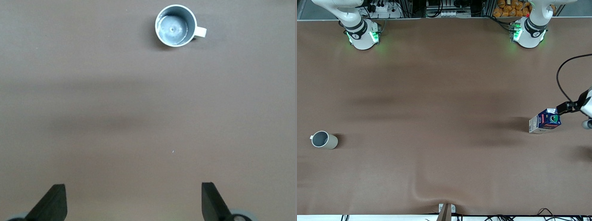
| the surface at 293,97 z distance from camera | 57.7 cm. |
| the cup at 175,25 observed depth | 52.8 cm. |
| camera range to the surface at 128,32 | 55.0 cm. |
